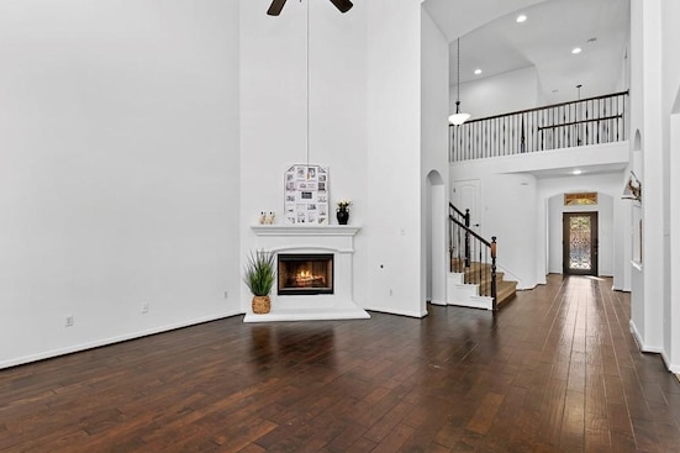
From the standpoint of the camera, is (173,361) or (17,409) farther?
(173,361)

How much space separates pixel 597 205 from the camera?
12571mm

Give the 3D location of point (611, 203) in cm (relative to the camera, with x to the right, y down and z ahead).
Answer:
(891, -76, 1221)

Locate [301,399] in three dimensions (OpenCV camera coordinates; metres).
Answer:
(-0.31, 1.39, 2.82)

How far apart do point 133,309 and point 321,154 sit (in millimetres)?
3700

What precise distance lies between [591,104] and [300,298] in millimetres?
8975

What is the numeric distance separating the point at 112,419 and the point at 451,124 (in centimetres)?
868

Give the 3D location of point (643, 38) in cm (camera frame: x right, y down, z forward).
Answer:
(339, -210, 421)

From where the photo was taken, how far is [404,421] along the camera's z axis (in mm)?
2507

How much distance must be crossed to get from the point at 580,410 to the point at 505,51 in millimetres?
8885

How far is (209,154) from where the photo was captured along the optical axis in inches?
211

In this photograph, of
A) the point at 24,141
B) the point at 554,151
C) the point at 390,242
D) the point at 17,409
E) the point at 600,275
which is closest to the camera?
the point at 17,409

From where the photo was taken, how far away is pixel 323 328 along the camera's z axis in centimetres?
493

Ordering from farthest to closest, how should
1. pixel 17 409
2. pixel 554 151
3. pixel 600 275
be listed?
pixel 600 275 > pixel 554 151 > pixel 17 409

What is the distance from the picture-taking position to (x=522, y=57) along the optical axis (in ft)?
30.9

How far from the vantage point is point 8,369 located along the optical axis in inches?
133

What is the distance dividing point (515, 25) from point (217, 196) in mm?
7260

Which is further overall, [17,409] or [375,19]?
[375,19]

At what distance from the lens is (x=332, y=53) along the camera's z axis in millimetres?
6279

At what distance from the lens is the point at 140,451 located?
2.10 metres

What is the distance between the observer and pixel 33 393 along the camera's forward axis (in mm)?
2890

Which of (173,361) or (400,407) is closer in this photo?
(400,407)

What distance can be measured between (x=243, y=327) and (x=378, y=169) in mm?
3388
